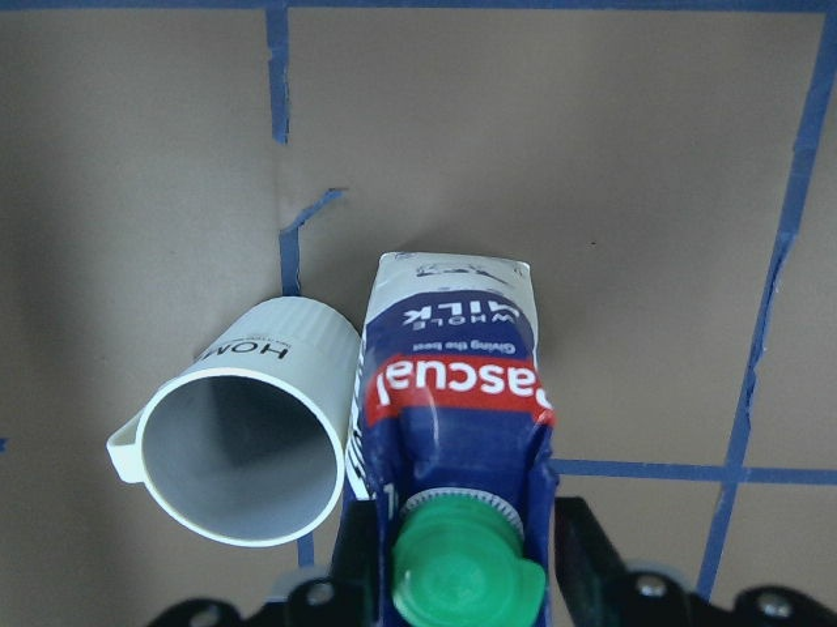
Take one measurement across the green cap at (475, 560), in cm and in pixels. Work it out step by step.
Real size ≈ 3.2 cm
Edge pixels: (394, 560), (526, 560)
Size in pixels = 526 − 394 = 132 px
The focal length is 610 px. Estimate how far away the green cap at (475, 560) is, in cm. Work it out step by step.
Depth = focal length × real size ÷ size in pixels = 610 × 3.2 ÷ 132 = 14.8 cm
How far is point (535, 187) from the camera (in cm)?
29.1
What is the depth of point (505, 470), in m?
0.160
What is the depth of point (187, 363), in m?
0.333
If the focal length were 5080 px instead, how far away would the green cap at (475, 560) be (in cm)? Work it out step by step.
Depth = focal length × real size ÷ size in pixels = 5080 × 3.2 ÷ 132 = 123.2 cm
